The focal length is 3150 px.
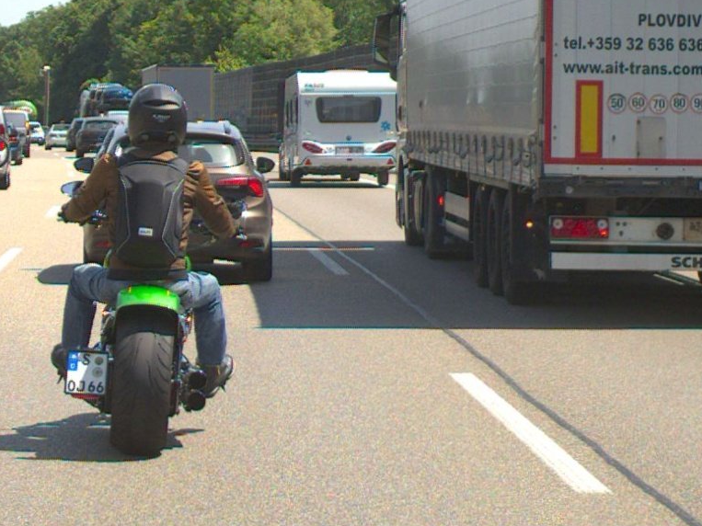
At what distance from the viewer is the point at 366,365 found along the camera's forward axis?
778 inches

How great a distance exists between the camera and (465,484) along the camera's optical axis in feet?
43.4

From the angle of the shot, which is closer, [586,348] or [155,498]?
[155,498]

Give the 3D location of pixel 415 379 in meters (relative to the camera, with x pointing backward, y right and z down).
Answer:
(-18.52, 0.38, 0.67)

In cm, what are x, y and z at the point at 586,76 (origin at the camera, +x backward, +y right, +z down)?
(-2247, 168, -132)

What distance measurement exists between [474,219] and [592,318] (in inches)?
344

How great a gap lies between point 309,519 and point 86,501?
1137 mm

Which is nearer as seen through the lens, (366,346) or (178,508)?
(178,508)

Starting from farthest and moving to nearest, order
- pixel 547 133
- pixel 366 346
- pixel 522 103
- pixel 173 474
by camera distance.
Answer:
pixel 522 103 → pixel 547 133 → pixel 366 346 → pixel 173 474

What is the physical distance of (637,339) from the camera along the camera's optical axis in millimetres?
22106

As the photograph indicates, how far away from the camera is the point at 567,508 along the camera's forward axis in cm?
1242

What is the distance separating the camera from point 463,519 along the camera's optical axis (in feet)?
39.9

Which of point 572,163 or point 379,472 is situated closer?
point 379,472

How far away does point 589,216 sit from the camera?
24613 millimetres

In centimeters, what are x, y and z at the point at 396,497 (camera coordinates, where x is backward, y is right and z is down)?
(-1282, 18, 94)

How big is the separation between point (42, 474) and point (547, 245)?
39.5ft

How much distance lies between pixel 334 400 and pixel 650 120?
624 centimetres

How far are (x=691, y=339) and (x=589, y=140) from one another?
158 centimetres

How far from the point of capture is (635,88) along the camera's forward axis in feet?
74.3

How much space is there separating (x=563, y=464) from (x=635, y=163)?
886cm

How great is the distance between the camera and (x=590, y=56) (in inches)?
885

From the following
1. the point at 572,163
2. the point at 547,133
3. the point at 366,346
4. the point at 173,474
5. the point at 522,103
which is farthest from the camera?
the point at 522,103

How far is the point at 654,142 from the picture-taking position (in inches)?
892
